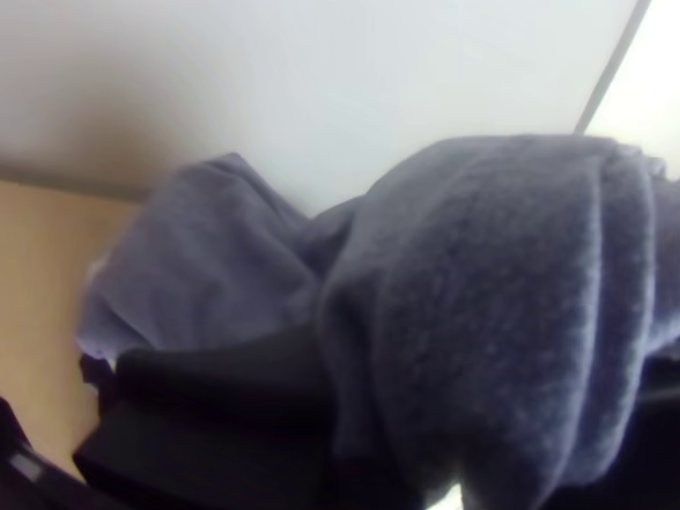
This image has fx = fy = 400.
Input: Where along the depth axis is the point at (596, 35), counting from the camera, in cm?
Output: Roughly 38.1 centimeters.
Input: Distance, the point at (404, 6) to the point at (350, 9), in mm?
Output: roughly 61 millimeters
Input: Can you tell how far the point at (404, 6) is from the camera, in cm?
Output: Its depth is about 37.8 centimeters.
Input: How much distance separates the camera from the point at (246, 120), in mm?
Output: Its depth is about 486 millimeters.
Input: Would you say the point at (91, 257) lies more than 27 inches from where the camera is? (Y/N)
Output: N.
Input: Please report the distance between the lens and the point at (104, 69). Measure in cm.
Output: It's about 41.3 centimeters away.
